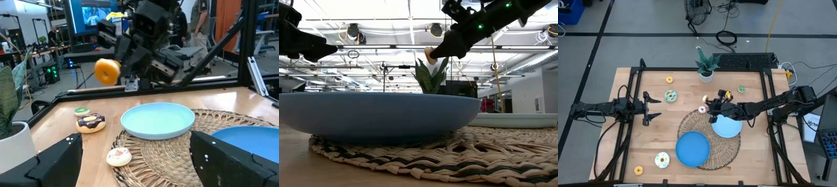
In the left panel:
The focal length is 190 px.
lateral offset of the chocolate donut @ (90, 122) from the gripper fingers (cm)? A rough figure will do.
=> left by 8
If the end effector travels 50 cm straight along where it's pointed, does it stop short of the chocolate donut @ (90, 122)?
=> no
